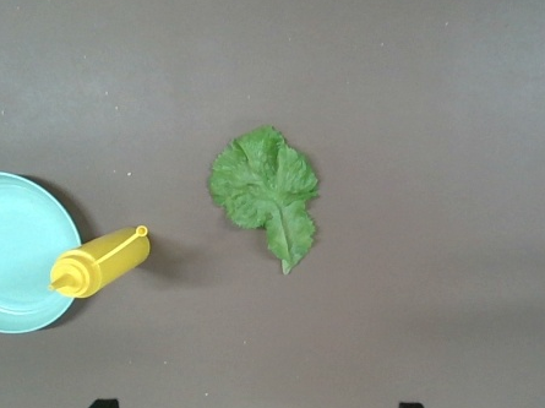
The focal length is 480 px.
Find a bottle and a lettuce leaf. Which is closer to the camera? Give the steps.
Bottle: at (99, 261), depth ≈ 44.2 cm
Lettuce leaf: at (266, 190), depth ≈ 54.6 cm
Depths: 44.2 < 54.6
Closer to the camera: bottle
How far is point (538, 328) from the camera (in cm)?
57.9
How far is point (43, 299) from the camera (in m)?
0.587
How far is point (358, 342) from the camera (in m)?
0.591
